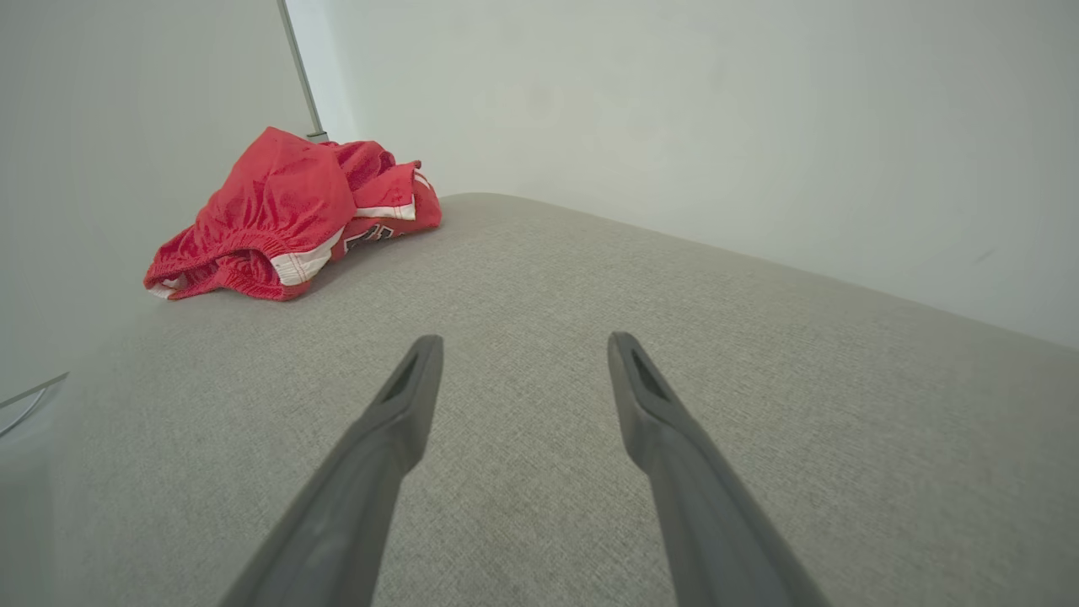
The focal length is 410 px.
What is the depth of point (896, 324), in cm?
25.3
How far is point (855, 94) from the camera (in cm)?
37.6
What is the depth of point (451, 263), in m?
0.359
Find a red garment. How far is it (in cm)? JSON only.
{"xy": [308, 199], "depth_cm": 33.7}
